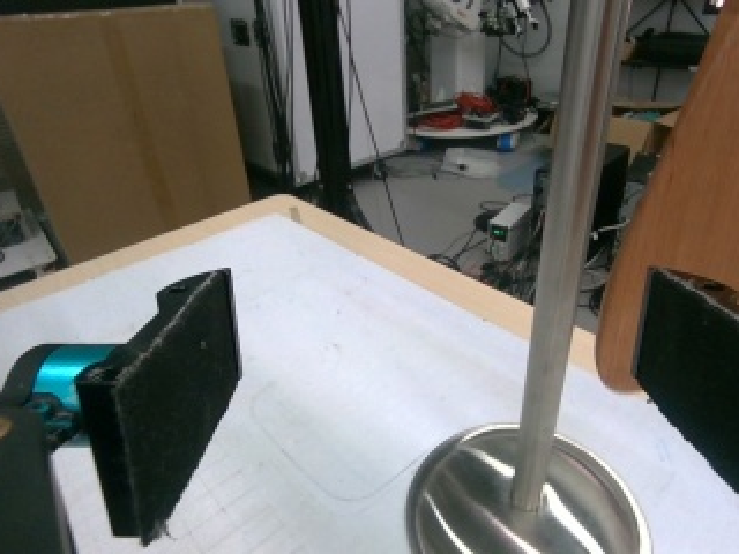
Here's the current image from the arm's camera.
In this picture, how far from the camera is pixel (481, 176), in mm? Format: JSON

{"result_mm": 2652}

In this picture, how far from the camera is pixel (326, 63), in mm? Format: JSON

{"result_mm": 1428}

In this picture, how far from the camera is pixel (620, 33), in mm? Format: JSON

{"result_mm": 165}

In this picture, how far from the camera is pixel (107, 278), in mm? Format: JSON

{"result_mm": 620}

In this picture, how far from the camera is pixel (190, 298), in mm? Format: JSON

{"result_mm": 82}

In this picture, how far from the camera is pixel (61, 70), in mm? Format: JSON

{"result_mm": 1630}

